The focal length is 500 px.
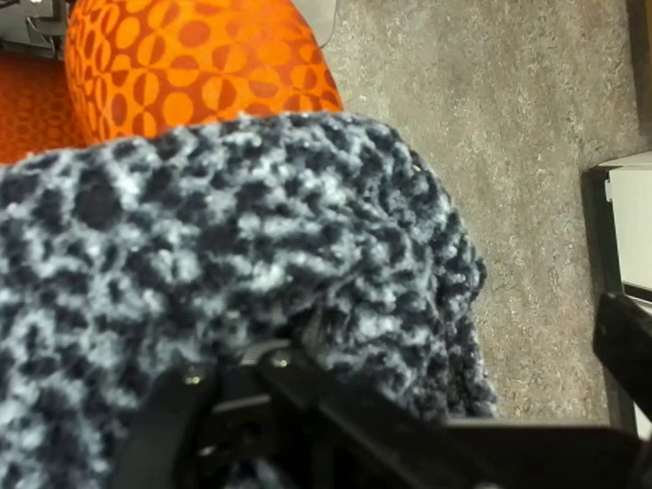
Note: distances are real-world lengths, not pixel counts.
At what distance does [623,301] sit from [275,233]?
3.84 inches

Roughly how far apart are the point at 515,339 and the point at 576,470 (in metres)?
1.33

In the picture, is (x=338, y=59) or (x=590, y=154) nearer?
(x=338, y=59)

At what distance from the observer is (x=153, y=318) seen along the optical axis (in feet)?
0.40

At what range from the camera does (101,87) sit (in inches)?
8.22

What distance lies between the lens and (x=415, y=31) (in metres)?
1.13

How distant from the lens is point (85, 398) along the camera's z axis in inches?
4.74

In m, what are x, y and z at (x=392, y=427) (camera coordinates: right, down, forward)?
(0.012, 0.032, 0.086)

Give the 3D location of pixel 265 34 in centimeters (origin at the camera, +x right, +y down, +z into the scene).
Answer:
(-2.1, -7.5, 18.1)

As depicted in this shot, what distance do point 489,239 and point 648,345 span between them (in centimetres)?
118.1

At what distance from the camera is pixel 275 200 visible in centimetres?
12.9

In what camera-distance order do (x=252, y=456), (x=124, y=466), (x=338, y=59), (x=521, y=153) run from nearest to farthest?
(x=124, y=466) < (x=252, y=456) < (x=338, y=59) < (x=521, y=153)

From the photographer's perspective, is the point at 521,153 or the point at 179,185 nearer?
the point at 179,185

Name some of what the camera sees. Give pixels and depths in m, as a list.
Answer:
- fleece (231, 245): 0.124 m

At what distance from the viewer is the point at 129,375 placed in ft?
0.41

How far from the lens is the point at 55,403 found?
0.12 metres

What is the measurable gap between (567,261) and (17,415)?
1393mm

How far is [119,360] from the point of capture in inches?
4.78
